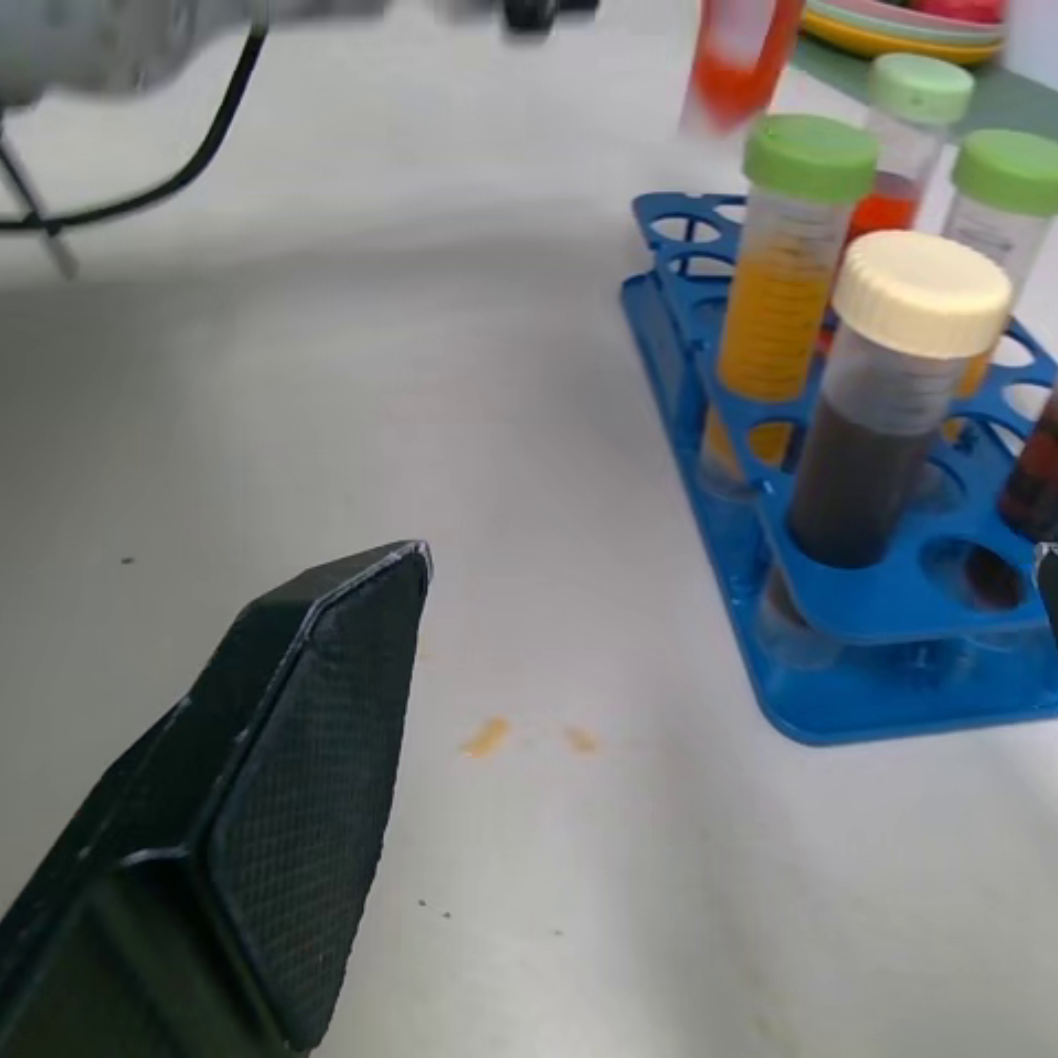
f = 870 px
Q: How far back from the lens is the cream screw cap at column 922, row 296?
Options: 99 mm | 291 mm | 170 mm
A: 170 mm
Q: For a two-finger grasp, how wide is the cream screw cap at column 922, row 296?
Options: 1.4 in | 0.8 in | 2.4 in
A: 1.4 in
